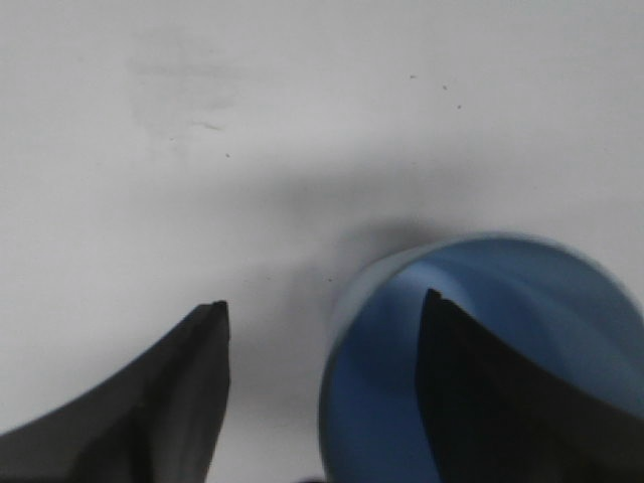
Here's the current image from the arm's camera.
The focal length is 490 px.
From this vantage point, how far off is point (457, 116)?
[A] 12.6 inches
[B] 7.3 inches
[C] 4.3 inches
B
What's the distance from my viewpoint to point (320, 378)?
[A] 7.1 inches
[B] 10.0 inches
A
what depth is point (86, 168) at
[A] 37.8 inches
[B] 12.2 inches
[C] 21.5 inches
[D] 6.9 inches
D
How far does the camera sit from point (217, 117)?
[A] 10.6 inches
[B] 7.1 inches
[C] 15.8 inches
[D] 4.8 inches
B
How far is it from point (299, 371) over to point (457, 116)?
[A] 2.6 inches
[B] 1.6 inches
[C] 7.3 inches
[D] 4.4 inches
D
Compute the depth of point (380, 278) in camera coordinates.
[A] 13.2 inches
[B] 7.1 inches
B
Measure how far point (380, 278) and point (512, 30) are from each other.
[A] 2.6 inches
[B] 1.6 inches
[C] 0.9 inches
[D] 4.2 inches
D
